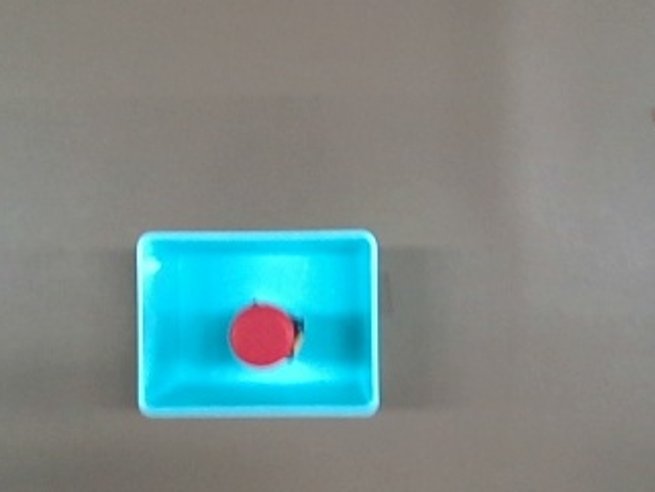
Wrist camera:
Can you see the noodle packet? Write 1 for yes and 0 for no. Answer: 0
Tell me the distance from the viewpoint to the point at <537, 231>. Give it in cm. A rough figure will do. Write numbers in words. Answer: Fifty-four centimetres.
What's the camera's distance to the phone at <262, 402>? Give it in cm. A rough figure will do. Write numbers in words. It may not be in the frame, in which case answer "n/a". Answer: n/a
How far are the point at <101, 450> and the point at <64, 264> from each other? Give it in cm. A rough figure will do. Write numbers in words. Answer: Thirteen centimetres.
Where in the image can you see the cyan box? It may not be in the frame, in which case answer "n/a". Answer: <154, 329>
